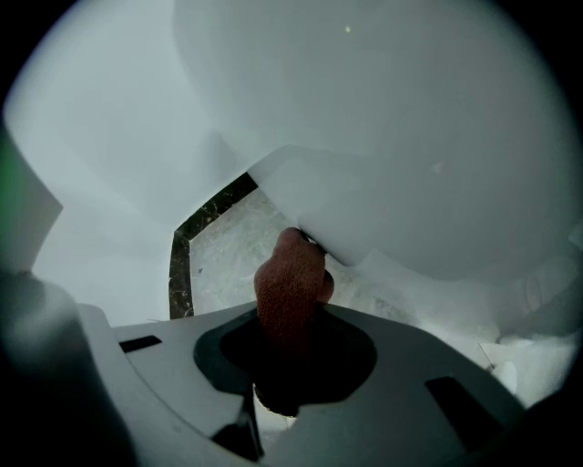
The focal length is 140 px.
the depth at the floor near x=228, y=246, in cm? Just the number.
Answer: 48.2
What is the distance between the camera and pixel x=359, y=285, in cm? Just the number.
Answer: 27.1
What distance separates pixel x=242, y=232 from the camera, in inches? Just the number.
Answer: 19.5
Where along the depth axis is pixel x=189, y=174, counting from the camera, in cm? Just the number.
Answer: 44.1
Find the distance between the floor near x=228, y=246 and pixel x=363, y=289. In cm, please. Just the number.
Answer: 45.2
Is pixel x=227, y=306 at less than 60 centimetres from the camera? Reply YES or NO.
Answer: YES
